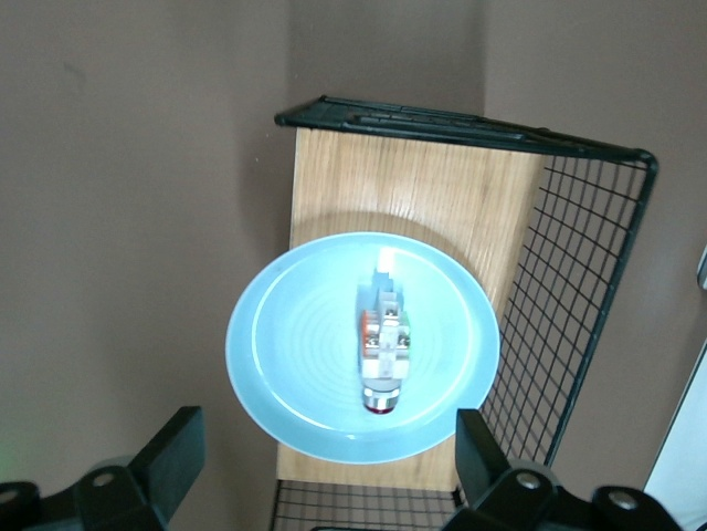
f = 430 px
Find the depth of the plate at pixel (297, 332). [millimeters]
304 mm

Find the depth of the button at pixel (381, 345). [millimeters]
265 mm

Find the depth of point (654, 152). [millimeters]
414 mm

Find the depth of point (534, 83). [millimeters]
390 mm

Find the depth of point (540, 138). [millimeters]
220 mm

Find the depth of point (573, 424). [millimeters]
542 mm

